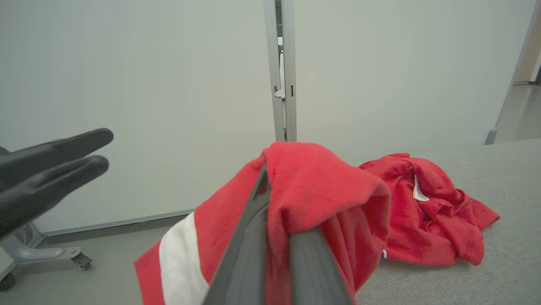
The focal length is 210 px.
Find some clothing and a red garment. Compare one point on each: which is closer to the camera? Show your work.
Clothing: at (327, 195), depth: about 7.3 cm
Red garment: at (438, 225), depth: about 23.2 cm
Compare the depths: 7.3 < 23.2
Closer: clothing
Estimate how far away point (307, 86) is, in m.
0.68
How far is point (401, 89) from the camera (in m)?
0.73
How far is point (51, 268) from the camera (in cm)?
67.6
